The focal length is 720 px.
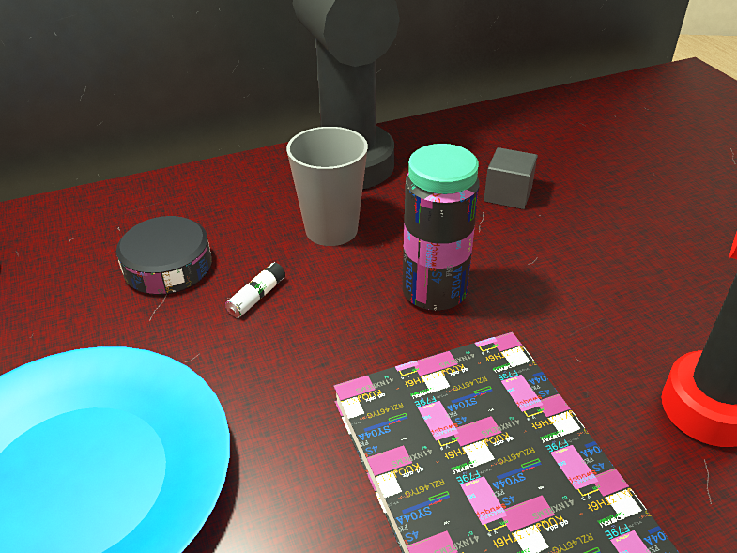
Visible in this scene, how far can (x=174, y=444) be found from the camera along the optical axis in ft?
1.758

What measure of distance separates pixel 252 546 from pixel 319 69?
1.553ft

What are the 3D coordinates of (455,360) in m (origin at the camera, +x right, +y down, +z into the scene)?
(0.071, 0.068, 0.579)

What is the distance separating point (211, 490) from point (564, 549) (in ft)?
0.777

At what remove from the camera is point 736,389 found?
514 mm

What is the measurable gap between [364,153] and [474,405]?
0.261 m

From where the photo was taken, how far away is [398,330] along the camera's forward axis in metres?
0.633

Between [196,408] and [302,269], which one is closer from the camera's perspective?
[196,408]

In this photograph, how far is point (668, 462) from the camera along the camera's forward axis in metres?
0.529

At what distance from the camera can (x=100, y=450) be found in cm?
53.6

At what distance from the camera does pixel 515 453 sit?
1.679ft

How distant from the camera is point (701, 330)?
2.070ft

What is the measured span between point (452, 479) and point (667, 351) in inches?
9.50

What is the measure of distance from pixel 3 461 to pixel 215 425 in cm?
15.8

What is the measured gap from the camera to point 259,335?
2.067 ft

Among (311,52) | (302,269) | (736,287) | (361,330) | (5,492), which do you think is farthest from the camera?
(311,52)

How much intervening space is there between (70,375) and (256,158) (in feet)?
1.206

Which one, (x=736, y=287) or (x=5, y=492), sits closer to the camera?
(x=736, y=287)

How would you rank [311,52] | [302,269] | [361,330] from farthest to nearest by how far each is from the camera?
[311,52] → [302,269] → [361,330]

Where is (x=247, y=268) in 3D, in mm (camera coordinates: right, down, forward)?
(-119, -8, 699)

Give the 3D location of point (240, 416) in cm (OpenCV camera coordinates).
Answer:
(-10.1, 11.0, 56.3)

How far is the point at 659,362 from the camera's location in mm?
602
